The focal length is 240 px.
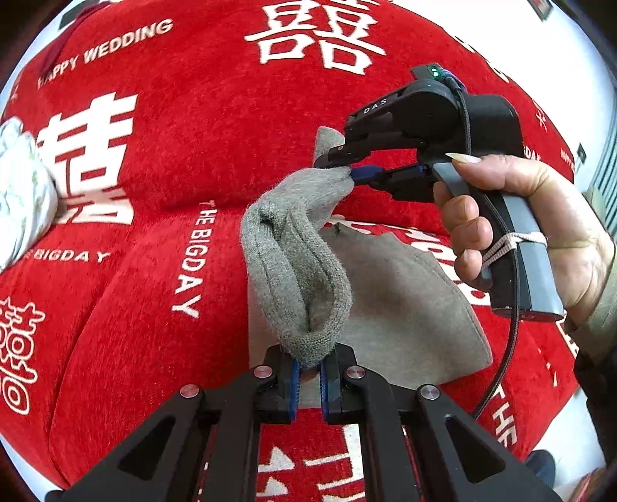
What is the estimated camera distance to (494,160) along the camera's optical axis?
9.1cm

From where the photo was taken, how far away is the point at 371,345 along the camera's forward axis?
23.7cm

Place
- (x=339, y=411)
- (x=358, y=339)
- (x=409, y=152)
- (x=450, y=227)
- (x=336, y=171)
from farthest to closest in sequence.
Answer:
(x=409, y=152), (x=358, y=339), (x=336, y=171), (x=450, y=227), (x=339, y=411)

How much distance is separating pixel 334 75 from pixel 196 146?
0.262 metres

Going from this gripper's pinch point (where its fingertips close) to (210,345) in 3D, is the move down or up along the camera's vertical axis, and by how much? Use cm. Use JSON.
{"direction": "down", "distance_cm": 4.6}

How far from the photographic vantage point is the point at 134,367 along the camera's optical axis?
0.169 m

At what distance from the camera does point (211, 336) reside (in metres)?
0.218

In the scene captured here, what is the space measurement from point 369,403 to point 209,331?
0.669 ft

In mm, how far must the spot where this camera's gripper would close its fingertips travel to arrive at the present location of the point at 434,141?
145

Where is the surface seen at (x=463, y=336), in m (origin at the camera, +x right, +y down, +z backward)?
(0.198, 0.095, -0.252)

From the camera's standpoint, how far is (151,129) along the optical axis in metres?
0.312

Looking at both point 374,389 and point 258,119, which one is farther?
point 258,119

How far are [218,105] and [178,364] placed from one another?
37.5 cm

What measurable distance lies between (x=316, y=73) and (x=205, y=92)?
0.191 metres

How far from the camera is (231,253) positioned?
331 millimetres

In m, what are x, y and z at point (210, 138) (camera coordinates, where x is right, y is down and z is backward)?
(-0.161, -0.201, -0.321)

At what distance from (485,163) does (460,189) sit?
0.025 metres

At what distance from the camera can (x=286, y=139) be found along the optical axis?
0.344 m

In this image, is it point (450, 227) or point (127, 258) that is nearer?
point (450, 227)

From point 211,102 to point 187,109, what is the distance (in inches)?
1.81

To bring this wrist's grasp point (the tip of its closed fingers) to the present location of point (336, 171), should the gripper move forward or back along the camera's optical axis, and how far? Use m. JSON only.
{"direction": "forward", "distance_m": 0.064}

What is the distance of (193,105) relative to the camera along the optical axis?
0.998ft

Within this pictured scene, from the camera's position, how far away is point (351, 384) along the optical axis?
0.073 meters

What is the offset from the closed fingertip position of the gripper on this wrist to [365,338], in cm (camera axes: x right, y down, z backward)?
(5.9, 4.6, -11.1)

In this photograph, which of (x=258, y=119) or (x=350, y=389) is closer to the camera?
(x=350, y=389)

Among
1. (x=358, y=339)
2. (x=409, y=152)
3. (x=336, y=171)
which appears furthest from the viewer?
(x=409, y=152)

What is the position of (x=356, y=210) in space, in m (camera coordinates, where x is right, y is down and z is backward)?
(0.088, -0.103, -0.449)
